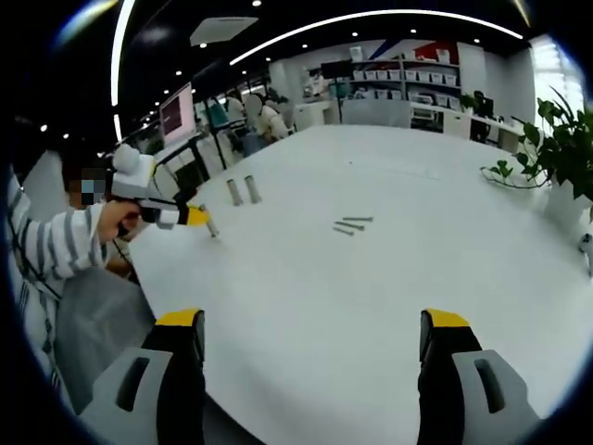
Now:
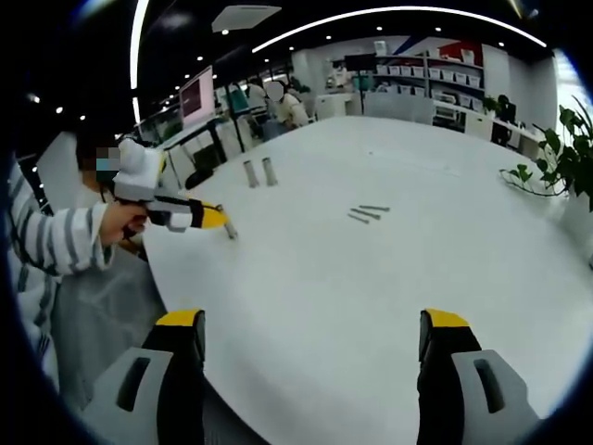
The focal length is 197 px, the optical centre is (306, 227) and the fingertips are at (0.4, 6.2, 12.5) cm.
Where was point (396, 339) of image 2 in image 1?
[391, 345]
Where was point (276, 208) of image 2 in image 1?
[262, 225]
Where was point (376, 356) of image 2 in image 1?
[373, 362]
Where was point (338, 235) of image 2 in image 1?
[325, 249]
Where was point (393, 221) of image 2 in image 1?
[378, 229]
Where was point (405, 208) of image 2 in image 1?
[389, 215]
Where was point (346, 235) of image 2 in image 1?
[332, 248]
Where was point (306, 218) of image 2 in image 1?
[292, 233]
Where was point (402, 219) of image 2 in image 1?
[387, 226]
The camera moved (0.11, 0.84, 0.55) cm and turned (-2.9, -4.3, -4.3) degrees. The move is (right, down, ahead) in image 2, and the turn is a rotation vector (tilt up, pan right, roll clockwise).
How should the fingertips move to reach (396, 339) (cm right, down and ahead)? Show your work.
Same point in image 1: (391, 345)
Lens distortion: too large to triangulate
Estimated depth ≈ 15.7 cm
Right of the camera ≈ 8.8 cm
Down from the camera ≈ 11.1 cm
From the fingertips = (right, down, depth) − fingertips = (8.8, 11.1, 15.7) − (0.4, 6.2, 12.5) = (8.4, 4.9, 3.2) cm
Is that point where the fingertips would close? no
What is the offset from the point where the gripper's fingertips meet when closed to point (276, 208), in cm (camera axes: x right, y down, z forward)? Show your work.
Same point in image 1: (262, 225)
Lens distortion: small
Corrected for the turn = (262, 225) rotated by (2.9, 4.3, 4.3) degrees = (278, 212)
Parallax in y = 212 − 208 = 4 px, too small to triangulate
Estimated depth ≈ 36.9 cm
Right of the camera = (x − centre x) × depth ÷ focal length = (276 − 306) × 36.9 ÷ 197 = -5.6 cm
Down from the camera = (y − centre y) × depth ÷ focal length = (208 − 227) × 36.9 ÷ 197 = -3.6 cm
From the fingertips = (right, down, depth) − fingertips = (-5.6, -3.6, 36.9) − (0.4, 6.2, 12.5) = (-6.0, -9.8, 24.4) cm
Is that point where the fingertips would close? no
